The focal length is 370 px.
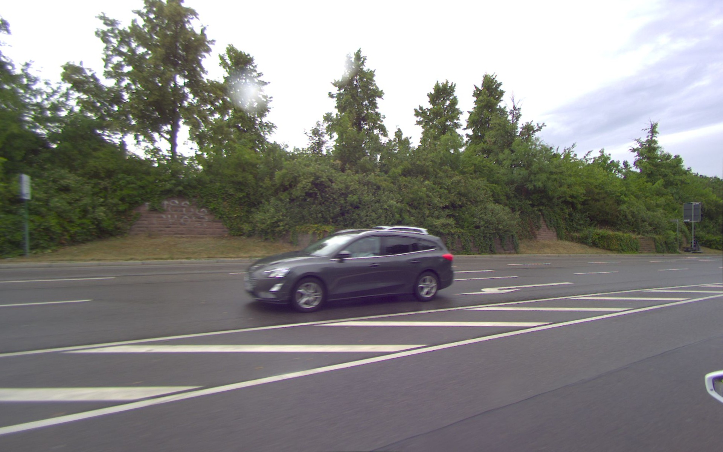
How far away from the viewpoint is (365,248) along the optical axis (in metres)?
8.50

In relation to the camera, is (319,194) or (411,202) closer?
(319,194)

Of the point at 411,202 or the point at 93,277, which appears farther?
the point at 411,202

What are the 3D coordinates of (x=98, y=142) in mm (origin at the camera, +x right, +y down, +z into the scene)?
(-12818, -3997, 17870)

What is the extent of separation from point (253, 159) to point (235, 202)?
2.45 m

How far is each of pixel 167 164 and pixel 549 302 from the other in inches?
680

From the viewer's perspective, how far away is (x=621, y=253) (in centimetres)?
2603

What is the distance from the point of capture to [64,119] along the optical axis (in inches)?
637

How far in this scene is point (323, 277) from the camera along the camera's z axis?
6.95m

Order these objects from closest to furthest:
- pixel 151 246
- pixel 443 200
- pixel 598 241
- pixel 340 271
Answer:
pixel 340 271, pixel 151 246, pixel 443 200, pixel 598 241

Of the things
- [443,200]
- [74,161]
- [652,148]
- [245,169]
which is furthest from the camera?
[652,148]

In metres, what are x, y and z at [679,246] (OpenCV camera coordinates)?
(28.17, 1.56, 33.16)

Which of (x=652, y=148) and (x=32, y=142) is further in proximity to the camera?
(x=652, y=148)

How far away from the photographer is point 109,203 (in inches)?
657

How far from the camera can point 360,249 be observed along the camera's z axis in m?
8.62

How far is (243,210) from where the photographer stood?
19220 millimetres

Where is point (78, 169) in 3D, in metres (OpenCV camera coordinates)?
(-12.53, -2.50, 16.26)

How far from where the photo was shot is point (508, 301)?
782 cm

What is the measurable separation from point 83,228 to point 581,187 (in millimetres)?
32948

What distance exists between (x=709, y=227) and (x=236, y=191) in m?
46.5

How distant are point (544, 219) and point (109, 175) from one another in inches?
1079

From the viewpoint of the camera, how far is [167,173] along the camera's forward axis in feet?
57.3

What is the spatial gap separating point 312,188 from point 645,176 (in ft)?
119
